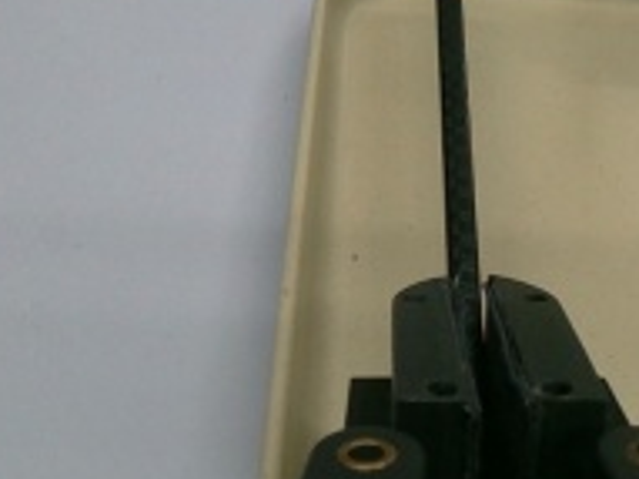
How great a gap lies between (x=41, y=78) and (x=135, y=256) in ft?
0.21

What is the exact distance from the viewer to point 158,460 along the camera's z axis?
4.83 inches

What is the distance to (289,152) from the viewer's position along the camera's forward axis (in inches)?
6.88

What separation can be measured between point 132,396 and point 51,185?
0.06 m

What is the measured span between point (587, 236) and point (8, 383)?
0.388ft

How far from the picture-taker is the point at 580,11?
214 millimetres

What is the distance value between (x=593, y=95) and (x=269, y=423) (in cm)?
12.8

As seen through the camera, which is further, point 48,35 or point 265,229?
point 48,35

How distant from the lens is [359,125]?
175mm

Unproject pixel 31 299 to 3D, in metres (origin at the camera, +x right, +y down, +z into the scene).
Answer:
(-0.055, 0.012, 0.144)

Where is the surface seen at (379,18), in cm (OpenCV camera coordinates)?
(1.7, -6.1, 20.6)

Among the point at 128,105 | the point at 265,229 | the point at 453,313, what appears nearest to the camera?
the point at 453,313

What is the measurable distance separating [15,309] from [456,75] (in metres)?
0.10

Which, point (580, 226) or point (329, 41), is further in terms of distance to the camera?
point (329, 41)

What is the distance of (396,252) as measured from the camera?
149 mm

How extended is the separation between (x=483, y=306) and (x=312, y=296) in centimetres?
4.4

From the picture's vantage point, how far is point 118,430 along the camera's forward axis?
12.6 cm

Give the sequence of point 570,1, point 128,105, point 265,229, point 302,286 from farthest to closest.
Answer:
1. point 570,1
2. point 128,105
3. point 265,229
4. point 302,286

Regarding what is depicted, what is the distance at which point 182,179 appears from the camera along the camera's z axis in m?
0.17

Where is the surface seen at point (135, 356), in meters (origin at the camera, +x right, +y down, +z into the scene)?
(-0.034, 0.022, 0.136)

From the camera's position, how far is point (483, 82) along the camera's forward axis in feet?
0.62

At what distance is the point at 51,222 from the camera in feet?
0.51

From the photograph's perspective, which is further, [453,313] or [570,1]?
[570,1]
